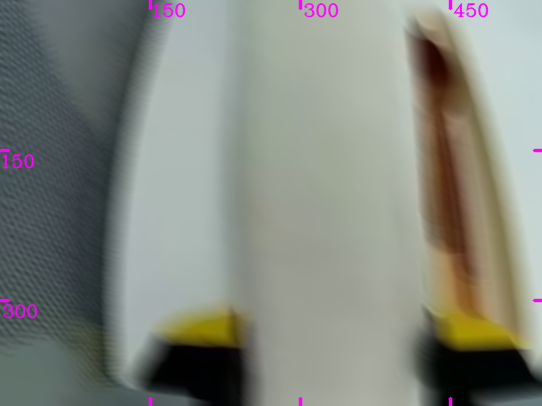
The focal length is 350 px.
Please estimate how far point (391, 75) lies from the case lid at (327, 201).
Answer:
4.2 cm
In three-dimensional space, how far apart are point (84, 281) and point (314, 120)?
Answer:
16.3 cm
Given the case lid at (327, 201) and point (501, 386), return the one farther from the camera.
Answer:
the case lid at (327, 201)
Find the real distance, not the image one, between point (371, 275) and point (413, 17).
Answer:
21.2 cm
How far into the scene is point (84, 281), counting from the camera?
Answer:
18.0 cm
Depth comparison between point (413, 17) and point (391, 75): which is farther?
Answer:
point (413, 17)
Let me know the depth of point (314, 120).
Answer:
9.9 cm
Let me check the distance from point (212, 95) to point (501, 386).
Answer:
19.4 cm
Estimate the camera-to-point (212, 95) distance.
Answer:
19.8 cm
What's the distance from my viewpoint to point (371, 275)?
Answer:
9.6 cm
